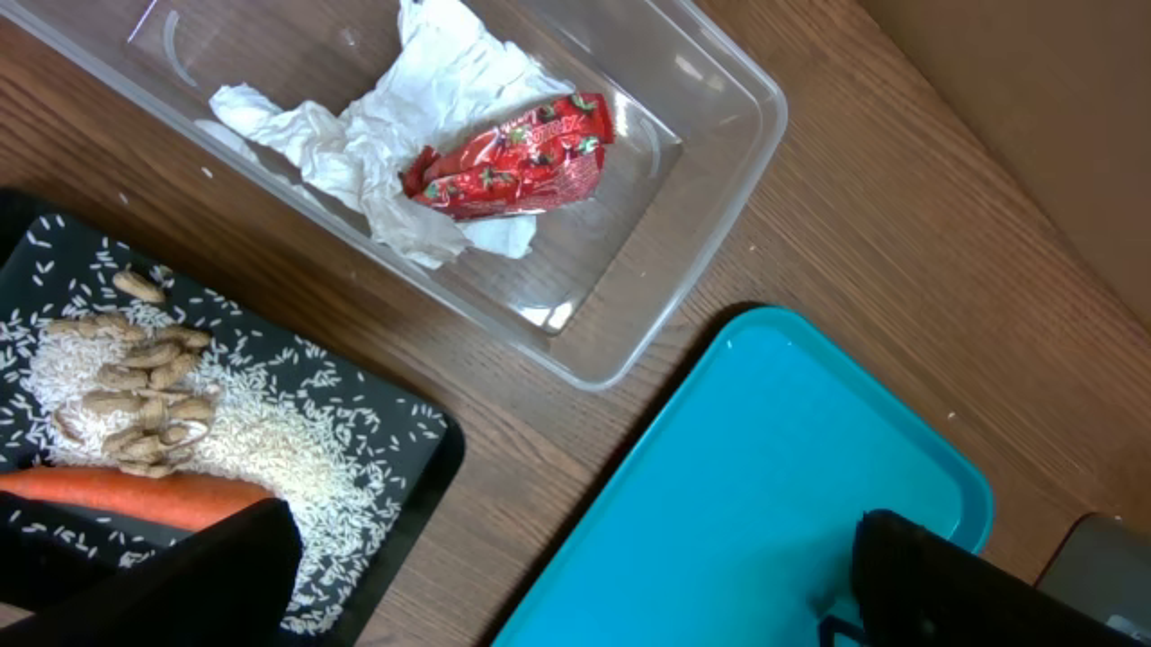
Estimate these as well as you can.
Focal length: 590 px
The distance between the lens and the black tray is 368mm.
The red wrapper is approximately 47mm in width.
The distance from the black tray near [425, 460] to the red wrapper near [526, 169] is 191mm.
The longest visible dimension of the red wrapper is 115mm.
